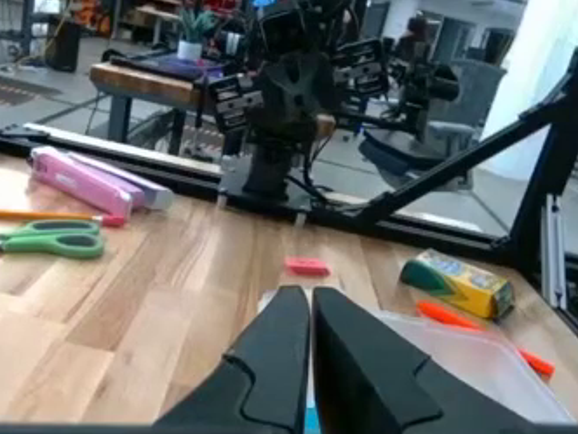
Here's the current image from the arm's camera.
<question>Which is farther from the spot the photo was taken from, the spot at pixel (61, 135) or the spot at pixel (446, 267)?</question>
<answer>the spot at pixel (61, 135)</answer>
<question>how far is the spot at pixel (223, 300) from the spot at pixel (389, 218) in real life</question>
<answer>36.7 centimetres</answer>
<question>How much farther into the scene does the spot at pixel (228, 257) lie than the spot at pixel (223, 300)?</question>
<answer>9.6 centimetres</answer>
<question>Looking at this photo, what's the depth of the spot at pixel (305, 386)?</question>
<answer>6.9 centimetres</answer>
